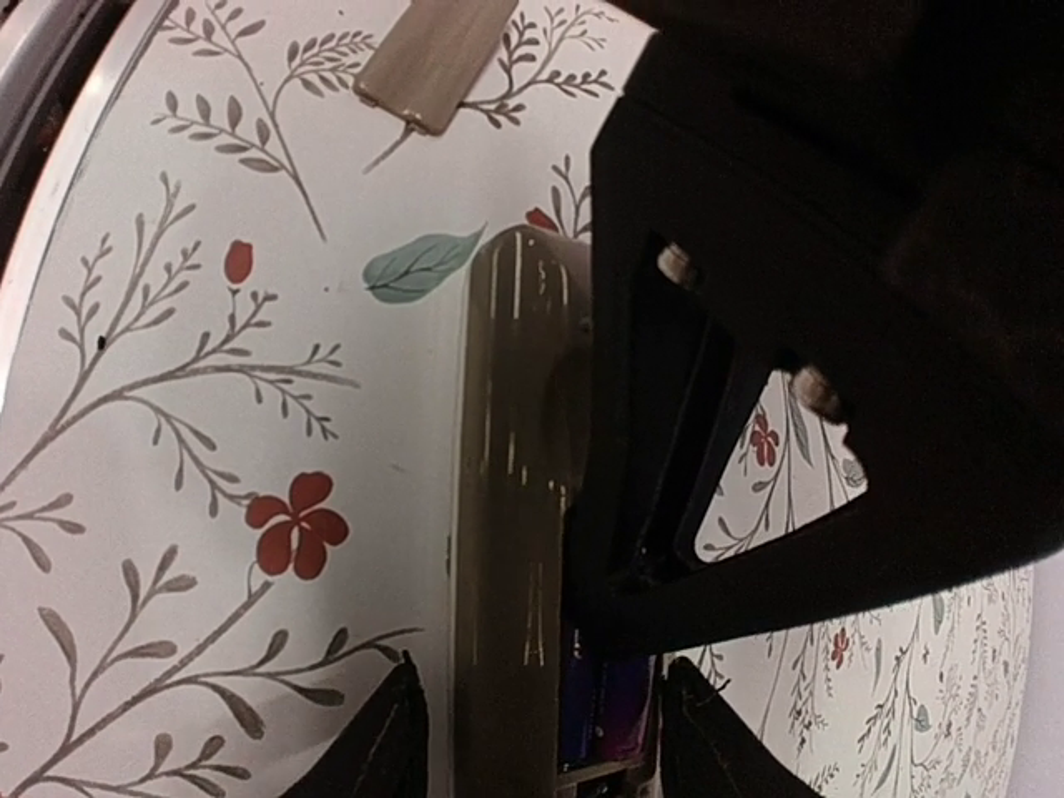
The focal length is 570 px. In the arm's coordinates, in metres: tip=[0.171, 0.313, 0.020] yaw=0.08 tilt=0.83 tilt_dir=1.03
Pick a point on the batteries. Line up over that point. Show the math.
Batteries: pixel (602, 707)
Going straight down, the gripper lands at: (542, 685)
Error right in the picture ≈ 0.008 m
Error up in the picture ≈ -0.004 m
Picture right, in the arm's axes = (cos(yaw), sin(yaw)) = (cos(0.08), sin(0.08)) = (0.997, 0.080)
Picture up, in the arm's axes = (-sin(yaw), cos(yaw)) = (-0.080, 0.997)
Move = error right · picture right + error up · picture up = 0.008 · (0.997, 0.080) + (-0.004) · (-0.080, 0.997) = (0.008, -0.003) m
Target = tip + move = (0.171, 0.313) + (0.008, -0.003) = (0.179, 0.310) m
Length of the move = √(0.008² + (-0.003)²) = 0.009 m
Lined up before the move (within 0.02 m)? 0.009 < 0.02, so yes
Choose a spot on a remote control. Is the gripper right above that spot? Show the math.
Remote control: pixel (517, 467)
Going straight down, the gripper lands at: (542, 685)
Error right in the picture ≈ -0.007 m
Error up in the picture ≈ 0.040 m
Picture right, in the arm's axes = (cos(yaw), sin(yaw)) = (cos(0.08), sin(0.08)) = (0.997, 0.080)
Picture up, in the arm's axes = (-sin(yaw), cos(yaw)) = (-0.080, 0.997)
Move = error right · picture right + error up · picture up = -0.007 · (0.997, 0.080) + 0.040 · (-0.080, 0.997) = (-0.010, 0.039) m
Target = tip + move = (0.171, 0.313) + (-0.010, 0.039) = (0.161, 0.352) m
Length of the move = √((-0.010)² + 0.039²) = 0.040 m
Lined up (within 0.02 m)? 0.040 ≥ 0.02, so no
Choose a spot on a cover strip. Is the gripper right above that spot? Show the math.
Cover strip: pixel (436, 57)
Going straight down, the gripper lands at: (542, 685)
Error right in the picture ≈ -0.019 m
Error up in the picture ≈ 0.139 m
Picture right, in the arm's axes = (cos(yaw), sin(yaw)) = (cos(0.08), sin(0.08)) = (0.997, 0.080)
Picture up, in the arm's axes = (-sin(yaw), cos(yaw)) = (-0.080, 0.997)
Move = error right · picture right + error up · picture up = -0.019 · (0.997, 0.080) + 0.139 · (-0.080, 0.997) = (-0.030, 0.137) m
Target = tip + move = (0.171, 0.313) + (-0.030, 0.137) = (0.141, 0.450) m
Length of the move = √((-0.030)² + 0.137²) = 0.140 m
Lined up (within 0.02 m)? 0.140 ≥ 0.02, so no
